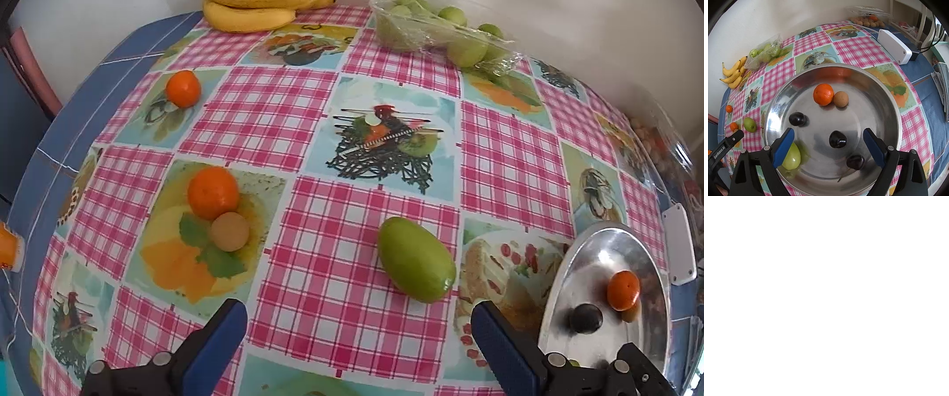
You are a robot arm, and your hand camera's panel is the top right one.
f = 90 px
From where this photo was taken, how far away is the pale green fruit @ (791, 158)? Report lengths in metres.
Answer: 0.117
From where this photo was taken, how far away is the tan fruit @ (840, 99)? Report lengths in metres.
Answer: 0.146
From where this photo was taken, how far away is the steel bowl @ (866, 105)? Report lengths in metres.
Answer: 0.151
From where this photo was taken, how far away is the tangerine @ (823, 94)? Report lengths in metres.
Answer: 0.144
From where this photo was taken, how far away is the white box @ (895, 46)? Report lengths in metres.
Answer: 0.152
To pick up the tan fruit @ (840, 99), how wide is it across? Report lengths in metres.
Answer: 0.025
